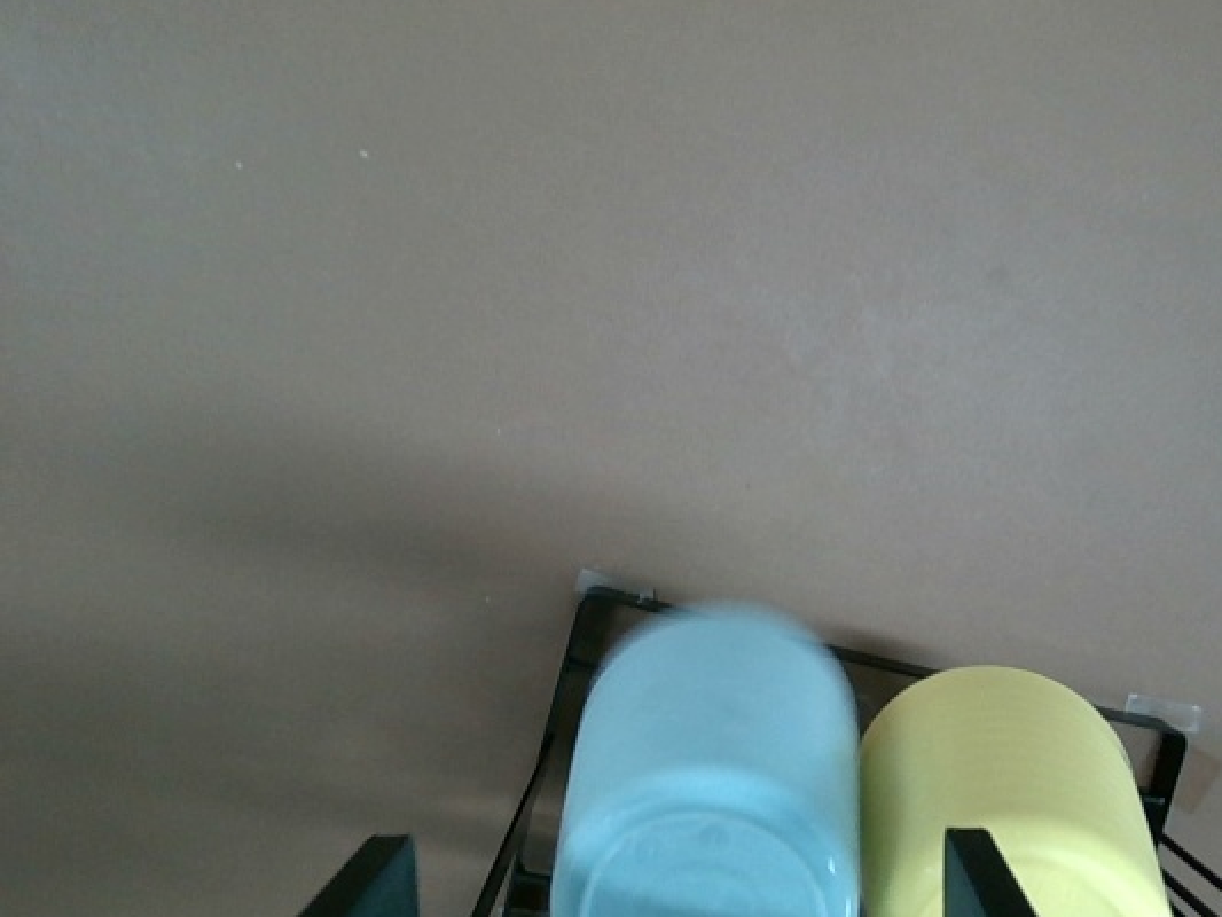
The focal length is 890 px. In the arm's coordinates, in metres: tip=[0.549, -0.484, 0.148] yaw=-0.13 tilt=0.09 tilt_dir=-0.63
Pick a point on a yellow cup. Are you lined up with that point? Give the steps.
Yellow cup: pixel (991, 748)
Spot straight below the gripper: (684, 829)
Error right in the picture ≈ 0.068 m
Error up in the picture ≈ 0.006 m
Picture right, in the arm's axes = (cos(yaw), sin(yaw)) = (cos(-0.13), sin(-0.13)) = (0.992, -0.130)
Picture up, in the arm's axes = (-sin(yaw), cos(yaw)) = (0.130, 0.992)
Move = error right × picture right + error up × picture up = 0.068 × (0.992, -0.130) + 0.006 × (0.130, 0.992) = (0.068, -0.003) m
Target = tip + move = (0.549, -0.484) + (0.068, -0.003) = (0.617, -0.487) m
Length of the move = √(0.068² + (-0.003)²) = 0.068 m
Lined up (within 0.02 m)? 0.068 ≥ 0.02, so no
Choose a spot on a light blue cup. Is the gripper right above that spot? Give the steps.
Light blue cup: pixel (705, 890)
Spot straight below the gripper: (684, 829)
Error right in the picture ≈ 0.004 m
Error up in the picture ≈ -0.013 m
Picture right, in the arm's axes = (cos(yaw), sin(yaw)) = (cos(-0.13), sin(-0.13)) = (0.992, -0.130)
Picture up, in the arm's axes = (-sin(yaw), cos(yaw)) = (0.130, 0.992)
Move = error right × picture right + error up × picture up = 0.004 × (0.992, -0.130) + (-0.013) × (0.130, 0.992) = (0.002, -0.013) m
Target = tip + move = (0.549, -0.484) + (0.002, -0.013) = (0.551, -0.497) m
Length of the move = √(0.002² + (-0.013)²) = 0.013 m
Lined up (within 0.02 m)? 0.013 < 0.02, so yes
